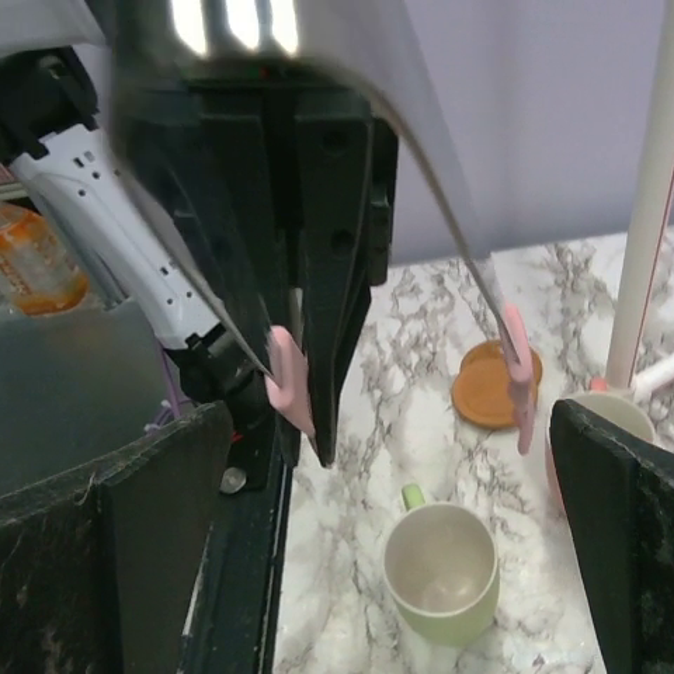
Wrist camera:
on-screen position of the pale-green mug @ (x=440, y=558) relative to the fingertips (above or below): Below.
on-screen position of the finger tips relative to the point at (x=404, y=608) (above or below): Above.
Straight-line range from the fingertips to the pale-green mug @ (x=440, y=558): 33.3 centimeters.
